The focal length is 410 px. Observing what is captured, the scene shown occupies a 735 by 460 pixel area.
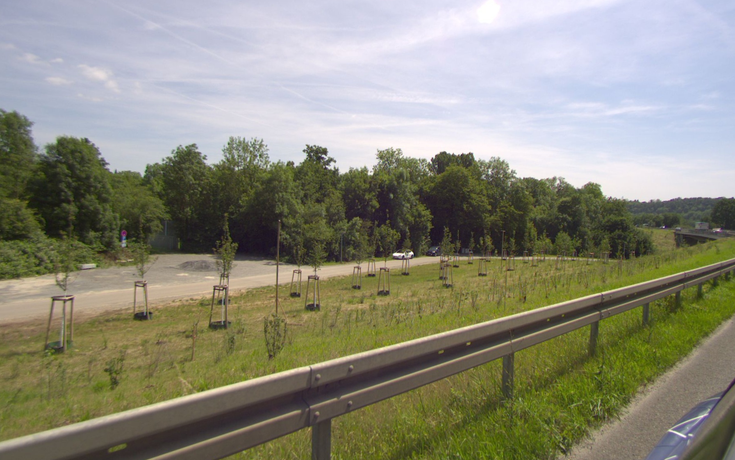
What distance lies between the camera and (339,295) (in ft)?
89.0

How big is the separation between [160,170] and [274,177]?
1793 cm

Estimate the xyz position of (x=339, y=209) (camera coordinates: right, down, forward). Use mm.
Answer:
(-3956, -2742, 57343)

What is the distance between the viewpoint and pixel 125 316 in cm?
2108

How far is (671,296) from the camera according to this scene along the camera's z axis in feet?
24.9

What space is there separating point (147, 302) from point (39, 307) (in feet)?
17.3

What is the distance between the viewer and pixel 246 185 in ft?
230

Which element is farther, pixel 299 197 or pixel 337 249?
pixel 299 197

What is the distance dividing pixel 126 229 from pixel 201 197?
12.3 m

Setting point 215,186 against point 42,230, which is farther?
point 215,186

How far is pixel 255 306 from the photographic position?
83.5 feet

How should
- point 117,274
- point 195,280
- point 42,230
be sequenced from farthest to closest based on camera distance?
point 42,230 > point 117,274 > point 195,280

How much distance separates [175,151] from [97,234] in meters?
20.3

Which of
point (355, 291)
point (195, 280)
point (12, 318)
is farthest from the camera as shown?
point (195, 280)

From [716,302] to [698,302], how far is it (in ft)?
1.13

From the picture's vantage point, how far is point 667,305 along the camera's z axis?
7094 mm

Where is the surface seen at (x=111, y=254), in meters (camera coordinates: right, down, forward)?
(-27.81, 2.54, 43.27)

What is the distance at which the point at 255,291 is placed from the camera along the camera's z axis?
98.5 ft

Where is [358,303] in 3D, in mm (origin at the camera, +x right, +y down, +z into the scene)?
(-546, 4118, 23810)

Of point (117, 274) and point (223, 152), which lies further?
point (223, 152)

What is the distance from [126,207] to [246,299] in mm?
34401

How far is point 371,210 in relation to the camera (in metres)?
63.9

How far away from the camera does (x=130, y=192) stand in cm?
4985
